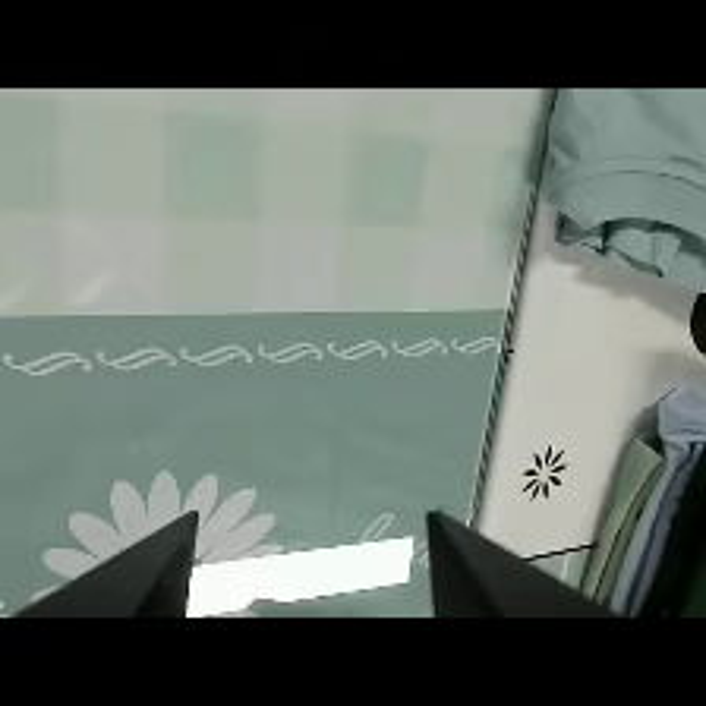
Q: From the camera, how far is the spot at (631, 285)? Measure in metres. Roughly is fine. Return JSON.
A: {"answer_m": 0.42}
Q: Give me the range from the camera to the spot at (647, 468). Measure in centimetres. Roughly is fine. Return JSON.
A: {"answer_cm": 46}
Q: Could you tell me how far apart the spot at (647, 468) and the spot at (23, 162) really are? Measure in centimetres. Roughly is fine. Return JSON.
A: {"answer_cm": 40}
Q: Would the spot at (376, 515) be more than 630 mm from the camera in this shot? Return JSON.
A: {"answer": false}
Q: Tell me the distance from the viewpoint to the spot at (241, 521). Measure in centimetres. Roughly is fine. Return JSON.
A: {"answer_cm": 37}
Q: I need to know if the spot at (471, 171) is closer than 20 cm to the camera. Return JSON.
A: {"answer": false}
